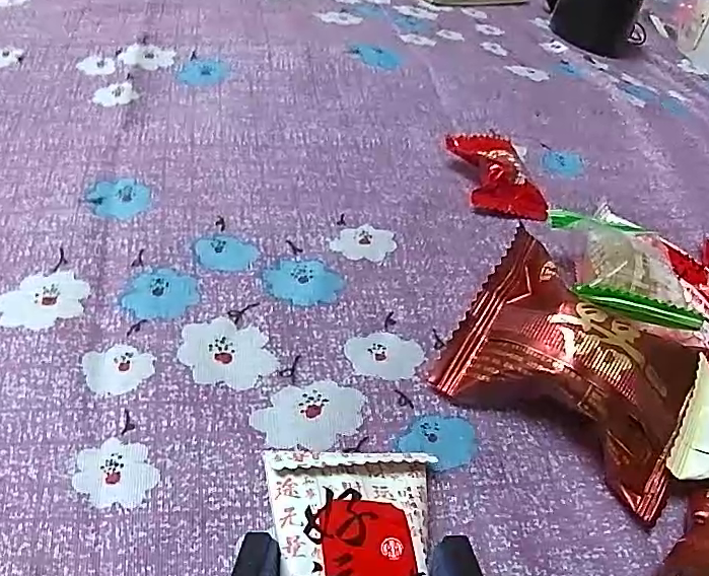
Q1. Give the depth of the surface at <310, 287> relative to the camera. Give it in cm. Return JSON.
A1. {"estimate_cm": 18.1}

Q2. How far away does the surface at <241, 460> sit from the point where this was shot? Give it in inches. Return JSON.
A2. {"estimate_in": 5.4}

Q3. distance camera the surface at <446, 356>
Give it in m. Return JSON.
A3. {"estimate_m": 0.161}

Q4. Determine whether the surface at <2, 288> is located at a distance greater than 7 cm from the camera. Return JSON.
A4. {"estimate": true}

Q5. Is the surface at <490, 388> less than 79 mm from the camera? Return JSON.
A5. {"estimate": false}

